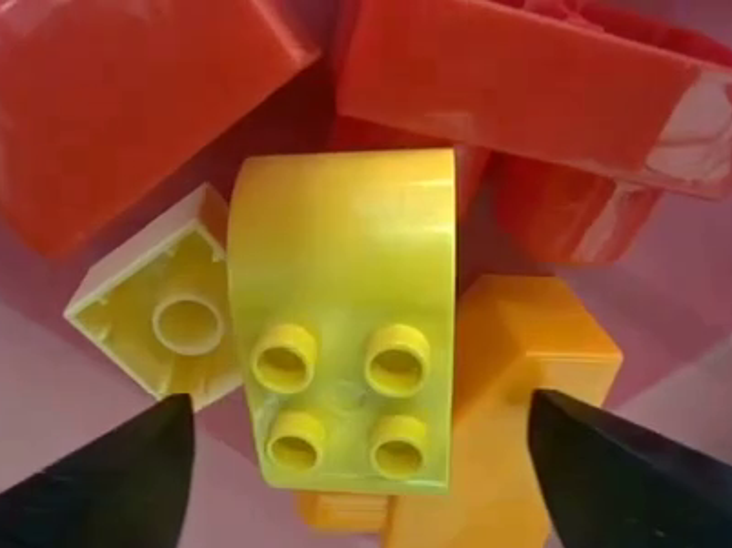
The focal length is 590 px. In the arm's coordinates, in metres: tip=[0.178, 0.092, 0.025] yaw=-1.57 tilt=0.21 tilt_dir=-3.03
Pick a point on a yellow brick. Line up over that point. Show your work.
Yellow brick: pixel (348, 337)
Spot straight below the gripper: (376, 425)
Gap right in the image ≈ -0.007 m
Gap up in the image ≈ 0.028 m
Image right, in the arm's axes = (cos(yaw), sin(yaw)) = (cos(-1.57), sin(-1.57)) = (0.001, -1.000)
Image up, in the arm's axes = (-sin(yaw), cos(yaw)) = (1.000, 0.001)
Move = gap right * image right + gap up * image up = -0.007 * (0.001, -1.000) + 0.028 * (1.000, 0.001) = (0.028, 0.007) m
Target = tip + move = (0.178, 0.092) + (0.028, 0.007) = (0.206, 0.099) m
Distance to move = sqrt(0.028^2 + 0.007^2) = 0.029 m
Lined up already (within 0.02 m)? 0.029 >= 0.02, so no
